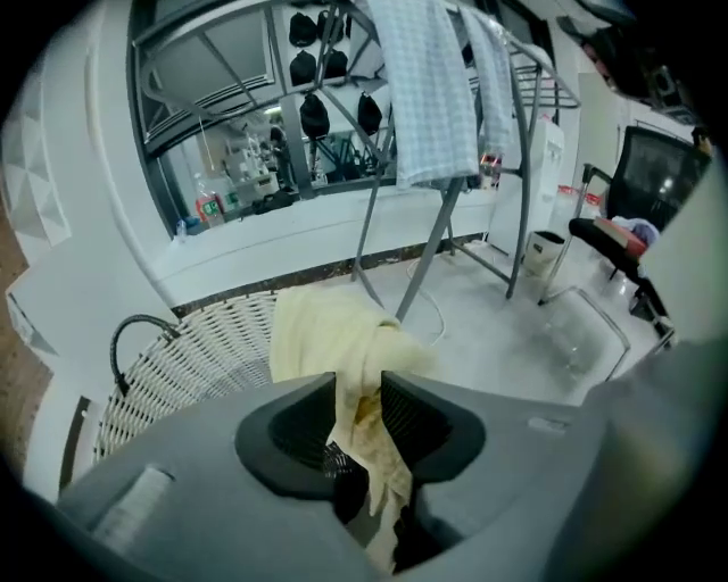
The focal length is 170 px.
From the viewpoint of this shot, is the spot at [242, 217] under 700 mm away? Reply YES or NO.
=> NO
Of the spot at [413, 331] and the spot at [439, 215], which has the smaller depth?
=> Looks like the spot at [439, 215].
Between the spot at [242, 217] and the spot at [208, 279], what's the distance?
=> Roughly 406 mm.
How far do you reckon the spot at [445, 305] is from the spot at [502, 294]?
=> About 325 mm, straight-line.
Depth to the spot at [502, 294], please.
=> Looks like 704 mm.
